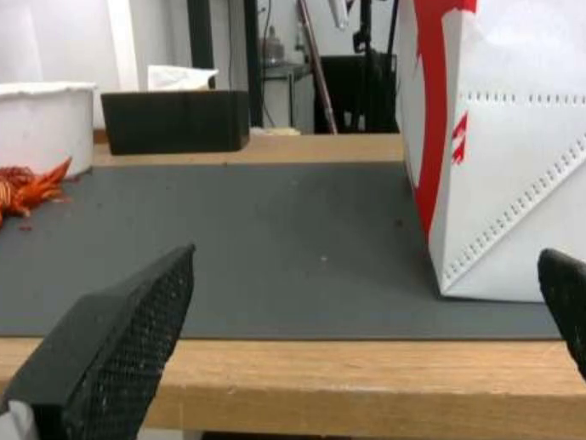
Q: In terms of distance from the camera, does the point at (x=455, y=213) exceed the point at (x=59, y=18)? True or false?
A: false
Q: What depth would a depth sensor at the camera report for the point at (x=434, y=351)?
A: 21.2 centimetres
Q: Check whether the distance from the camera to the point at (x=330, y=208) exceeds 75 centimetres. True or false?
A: false
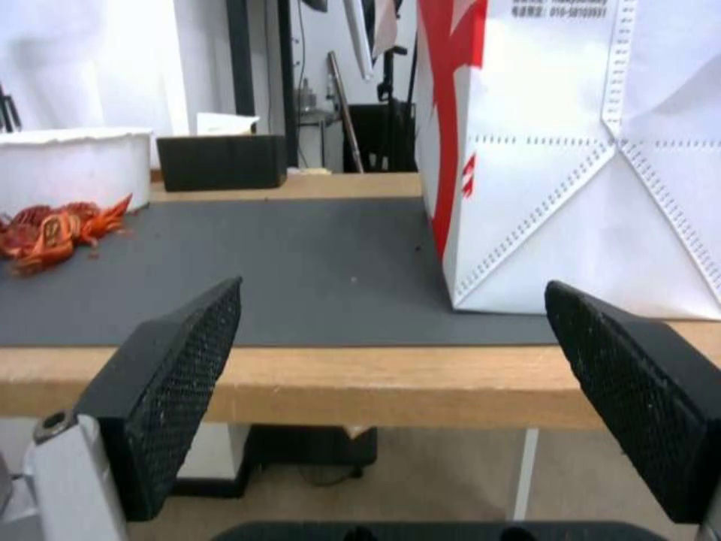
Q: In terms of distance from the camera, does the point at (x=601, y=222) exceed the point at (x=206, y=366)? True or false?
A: true
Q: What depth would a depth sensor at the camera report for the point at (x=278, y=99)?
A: 130.9 centimetres
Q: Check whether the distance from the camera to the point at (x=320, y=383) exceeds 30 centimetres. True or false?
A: false
